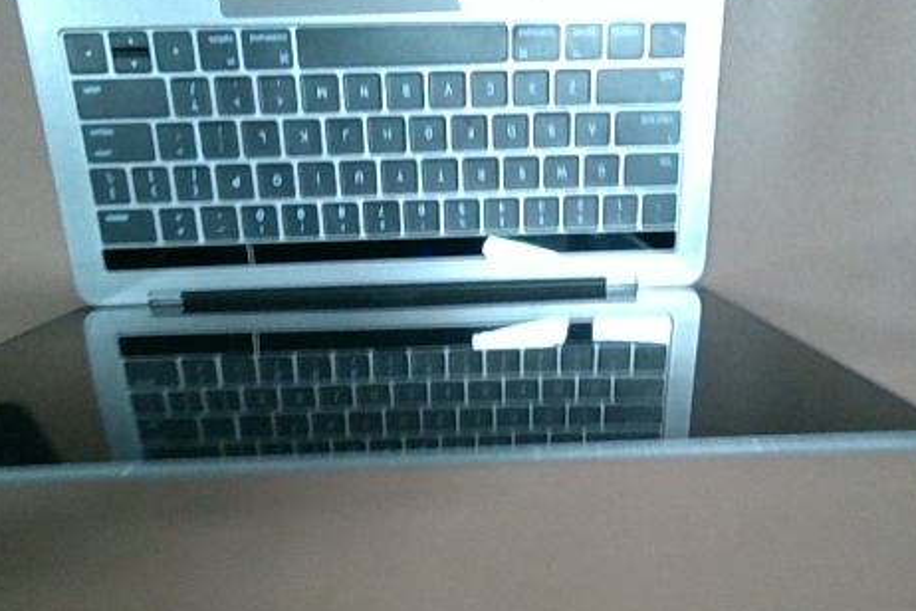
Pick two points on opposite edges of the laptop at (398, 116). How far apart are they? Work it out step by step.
True size ≈ 30.5 cm
Edge pixels: (42, 116), (714, 116)
Size in the image = 714 − 42 = 672 px
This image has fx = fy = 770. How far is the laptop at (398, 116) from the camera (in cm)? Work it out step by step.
Depth = focal length × true size ÷ size in the image = 770 × 30.5 ÷ 672 = 34.9 cm
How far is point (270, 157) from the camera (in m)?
0.35
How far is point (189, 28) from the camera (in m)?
0.33
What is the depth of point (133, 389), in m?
0.27
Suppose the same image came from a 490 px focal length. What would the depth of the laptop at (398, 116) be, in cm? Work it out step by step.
Depth = focal length × true size ÷ size in the image = 490 × 30.5 ÷ 672 = 22.2 cm
